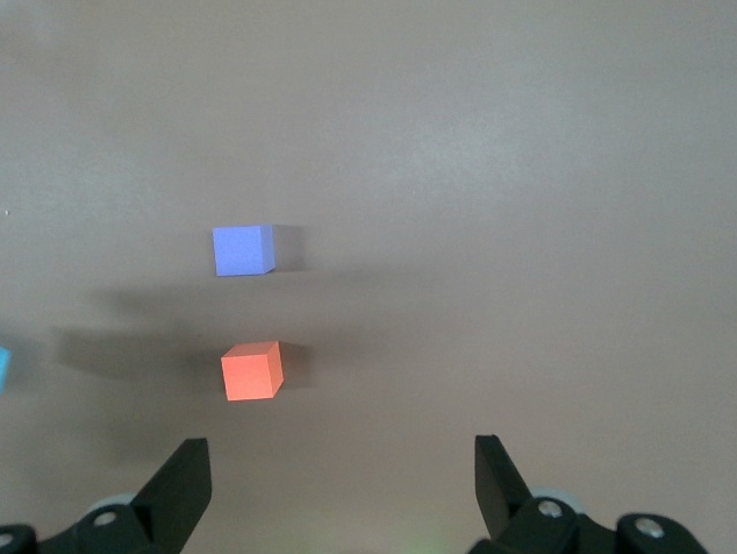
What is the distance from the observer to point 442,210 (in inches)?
23.47

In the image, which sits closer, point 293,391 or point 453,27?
point 453,27

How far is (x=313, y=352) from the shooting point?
639 millimetres

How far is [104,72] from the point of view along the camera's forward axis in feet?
1.933

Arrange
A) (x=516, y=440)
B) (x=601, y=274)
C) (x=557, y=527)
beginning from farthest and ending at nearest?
1. (x=516, y=440)
2. (x=601, y=274)
3. (x=557, y=527)

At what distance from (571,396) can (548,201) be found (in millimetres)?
275

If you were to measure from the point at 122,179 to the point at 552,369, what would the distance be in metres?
0.647

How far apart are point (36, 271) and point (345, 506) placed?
22.26 inches

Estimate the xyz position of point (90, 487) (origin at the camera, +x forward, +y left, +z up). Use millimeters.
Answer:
(693, 432, -326)

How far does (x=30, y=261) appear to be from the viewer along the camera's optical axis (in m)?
0.636

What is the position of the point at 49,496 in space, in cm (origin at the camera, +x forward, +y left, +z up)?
(70.0, 49.9, -34.3)

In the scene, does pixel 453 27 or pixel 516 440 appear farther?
pixel 516 440

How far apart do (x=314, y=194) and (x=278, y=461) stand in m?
0.396

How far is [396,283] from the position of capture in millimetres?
616

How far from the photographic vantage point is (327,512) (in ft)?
2.232

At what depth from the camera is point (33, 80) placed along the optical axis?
595 mm

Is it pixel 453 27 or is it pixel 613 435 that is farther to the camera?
pixel 613 435

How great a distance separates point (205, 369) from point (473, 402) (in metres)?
0.390

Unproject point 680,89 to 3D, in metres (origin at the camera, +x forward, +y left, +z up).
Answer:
(0.555, -0.390, 0.235)

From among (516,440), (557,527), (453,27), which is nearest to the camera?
(557,527)

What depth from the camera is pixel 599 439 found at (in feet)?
2.090

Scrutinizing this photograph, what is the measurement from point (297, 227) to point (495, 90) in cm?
31.1

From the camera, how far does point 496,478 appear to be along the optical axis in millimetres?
121
